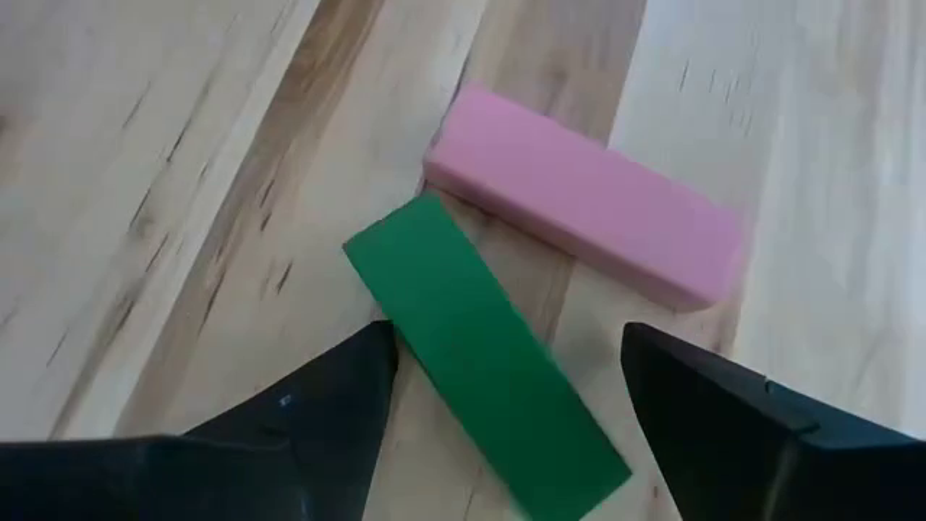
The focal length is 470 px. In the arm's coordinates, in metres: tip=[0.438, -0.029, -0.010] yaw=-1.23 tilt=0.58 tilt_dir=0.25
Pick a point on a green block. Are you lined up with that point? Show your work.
Green block: pixel (485, 355)
Going straight down, the gripper lands at: (516, 341)
Error right in the image ≈ -0.009 m
Error up in the image ≈ -0.003 m
Image right, in the arm's axes = (cos(yaw), sin(yaw)) = (cos(-1.23), sin(-1.23)) = (0.334, -0.942)
Image up, in the arm's axes = (-sin(yaw), cos(yaw)) = (0.942, 0.334)
Move = error right · image right + error up · image up = -0.009 · (0.334, -0.942) + (-0.003) · (0.942, 0.334) = (-0.006, 0.007) m
New position = tip + move = (0.438, -0.029) + (-0.006, 0.007) = (0.432, -0.022) m
Length of the move = √((-0.006)² + 0.007²) = 0.009 m
Lined up (within 0.02 m)? 0.009 < 0.02, so yes
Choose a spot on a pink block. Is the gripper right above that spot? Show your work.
Pink block: pixel (586, 210)
Going straight down, the gripper lands at: (516, 341)
Error right in the image ≈ 0.011 m
Error up in the image ≈ 0.025 m
Image right, in the arm's axes = (cos(yaw), sin(yaw)) = (cos(-1.23), sin(-1.23)) = (0.334, -0.942)
Image up, in the arm's axes = (-sin(yaw), cos(yaw)) = (0.942, 0.334)
Move = error right · image right + error up · image up = 0.011 · (0.334, -0.942) + 0.025 · (0.942, 0.334) = (0.027, -0.002) m
New position = tip + move = (0.438, -0.029) + (0.027, -0.002) = (0.465, -0.031) m
Length of the move = √(0.027² + (-0.002)²) = 0.027 m
Lined up (within 0.02 m)? 0.027 ≥ 0.02, so no
